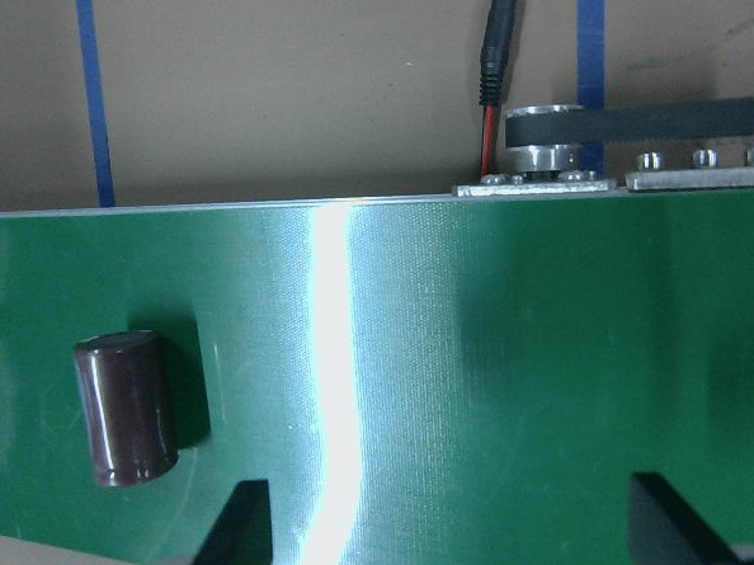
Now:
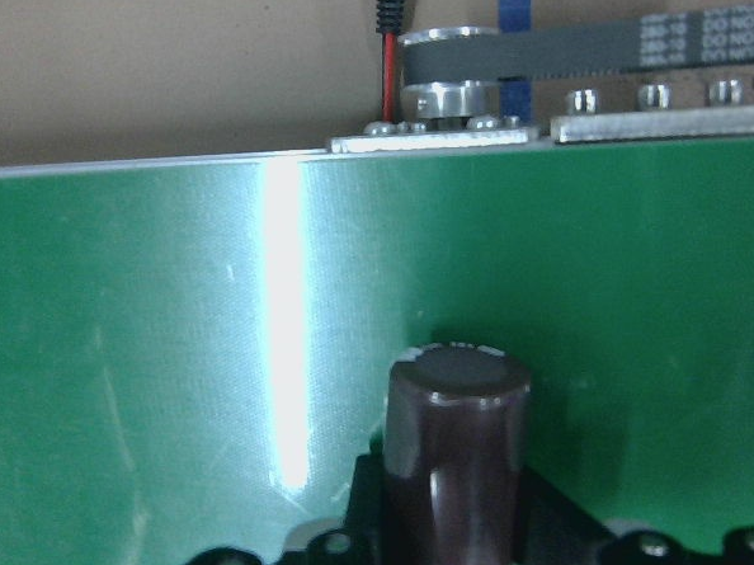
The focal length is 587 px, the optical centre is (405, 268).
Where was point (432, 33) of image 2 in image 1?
[530, 110]
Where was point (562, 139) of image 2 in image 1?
[635, 188]
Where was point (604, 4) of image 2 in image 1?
[664, 84]
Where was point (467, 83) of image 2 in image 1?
[557, 146]
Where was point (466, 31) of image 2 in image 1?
[557, 108]
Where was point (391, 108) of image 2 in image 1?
[489, 162]
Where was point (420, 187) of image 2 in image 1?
[524, 222]
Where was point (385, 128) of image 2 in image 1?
[496, 179]
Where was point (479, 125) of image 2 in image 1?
[569, 177]
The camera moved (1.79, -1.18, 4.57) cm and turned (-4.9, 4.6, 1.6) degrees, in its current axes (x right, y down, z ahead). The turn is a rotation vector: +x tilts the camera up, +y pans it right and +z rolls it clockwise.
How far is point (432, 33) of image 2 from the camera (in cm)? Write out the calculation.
In image 1: (530, 110)
Lens distortion: small
With the camera's turn undone = (530, 110) rotated by (4.9, -4.6, -1.6) degrees = (479, 54)
Disparity in x = 479 − 432 = 47 px
Pixels from centre = 479 − 405 = 74 px
Depth = (focal length × move right − pixels from centre × move ahead) / disparity = (587 × 1.79 − 74 × 4.57) / 47 = (1050.73 − 338.18) / 47 = 712.55 / 47 = 15.2 cm
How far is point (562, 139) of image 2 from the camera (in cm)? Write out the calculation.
In image 1: (635, 188)
Lens distortion: small
With the camera's turn undone = (635, 188) rotated by (4.9, -4.6, -1.6) degrees = (582, 133)
Disparity in x = 582 − 562 = 20 px
Pixels from centre = 582 − 405 = 177 px
Depth = (focal length × move right − pixels from centre × move ahead) / disparity = (587 × 1.79 − 177 × 4.57) / 20 = (1050.73 − 808.89) / 20 = 241.84 / 20 = 12.1 cm
